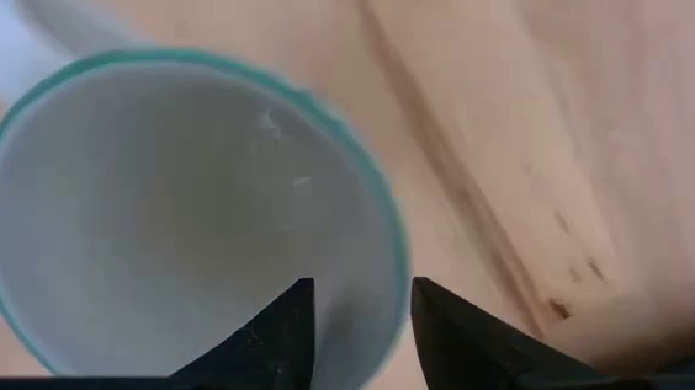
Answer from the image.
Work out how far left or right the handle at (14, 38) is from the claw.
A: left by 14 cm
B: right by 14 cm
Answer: A
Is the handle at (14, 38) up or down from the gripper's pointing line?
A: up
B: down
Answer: A
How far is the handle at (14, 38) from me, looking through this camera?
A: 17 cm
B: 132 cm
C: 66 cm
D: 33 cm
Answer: A
